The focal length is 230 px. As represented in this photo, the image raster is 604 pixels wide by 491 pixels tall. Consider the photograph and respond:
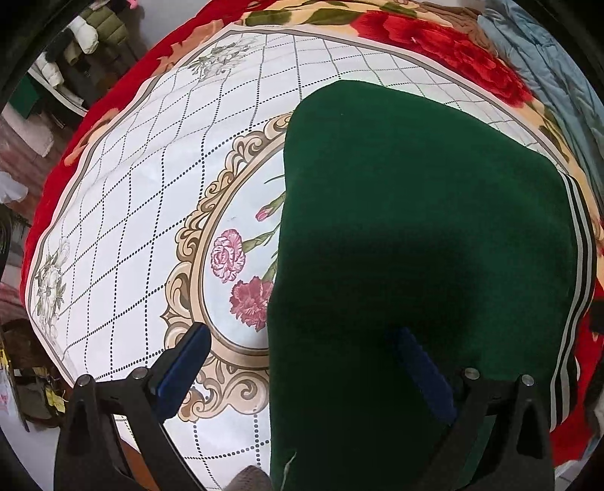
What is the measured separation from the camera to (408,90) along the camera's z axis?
226 millimetres

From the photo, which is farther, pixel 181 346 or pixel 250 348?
pixel 250 348

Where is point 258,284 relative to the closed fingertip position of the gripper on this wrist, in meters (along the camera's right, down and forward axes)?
(-0.038, -0.012, 0.055)

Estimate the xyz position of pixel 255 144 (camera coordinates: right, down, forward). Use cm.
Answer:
(-5.1, -11.7, 21.5)

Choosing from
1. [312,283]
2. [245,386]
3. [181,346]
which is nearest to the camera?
[181,346]

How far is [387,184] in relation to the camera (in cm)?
12.2

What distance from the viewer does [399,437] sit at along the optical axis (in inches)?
3.58

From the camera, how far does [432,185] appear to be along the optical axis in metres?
0.118

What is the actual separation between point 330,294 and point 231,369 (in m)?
0.116

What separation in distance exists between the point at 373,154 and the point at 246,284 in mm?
139

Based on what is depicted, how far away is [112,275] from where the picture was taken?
7.78 inches

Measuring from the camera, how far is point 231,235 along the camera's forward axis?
7.87 inches

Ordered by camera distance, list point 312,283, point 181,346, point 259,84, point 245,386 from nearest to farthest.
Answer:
point 181,346 → point 312,283 → point 245,386 → point 259,84

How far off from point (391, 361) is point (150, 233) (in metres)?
0.247

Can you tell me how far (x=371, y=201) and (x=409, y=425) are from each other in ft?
0.426

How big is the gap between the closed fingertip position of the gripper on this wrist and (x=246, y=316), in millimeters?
68

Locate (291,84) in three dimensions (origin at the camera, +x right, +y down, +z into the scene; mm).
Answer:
(-16, -226, 240)

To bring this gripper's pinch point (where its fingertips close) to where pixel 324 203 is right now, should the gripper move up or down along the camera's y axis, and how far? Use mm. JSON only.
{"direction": "up", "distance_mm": 64}

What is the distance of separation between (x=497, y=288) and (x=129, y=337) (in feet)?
1.039

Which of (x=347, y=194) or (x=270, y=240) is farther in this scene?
(x=270, y=240)

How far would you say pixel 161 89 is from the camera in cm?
27.3

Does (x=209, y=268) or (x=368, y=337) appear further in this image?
(x=209, y=268)

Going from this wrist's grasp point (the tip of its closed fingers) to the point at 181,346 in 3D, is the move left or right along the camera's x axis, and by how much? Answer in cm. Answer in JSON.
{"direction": "left", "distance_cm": 5.3}

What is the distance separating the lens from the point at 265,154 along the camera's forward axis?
0.214 metres

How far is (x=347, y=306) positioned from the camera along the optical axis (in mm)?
113

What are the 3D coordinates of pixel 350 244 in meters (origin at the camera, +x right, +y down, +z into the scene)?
(0.025, -0.006, 0.119)

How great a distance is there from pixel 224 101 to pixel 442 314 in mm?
331
